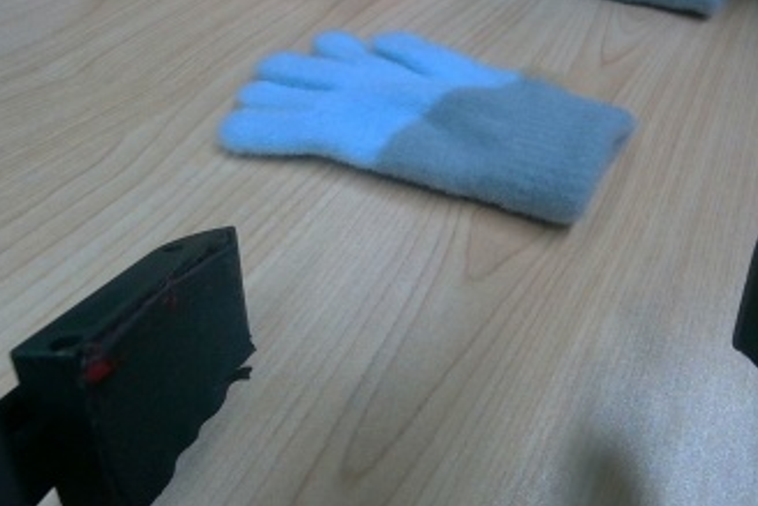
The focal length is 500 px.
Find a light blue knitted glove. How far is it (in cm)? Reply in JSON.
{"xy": [391, 107], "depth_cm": 17.0}
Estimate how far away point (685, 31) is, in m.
0.235
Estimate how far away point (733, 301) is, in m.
0.140
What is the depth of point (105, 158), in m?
0.166
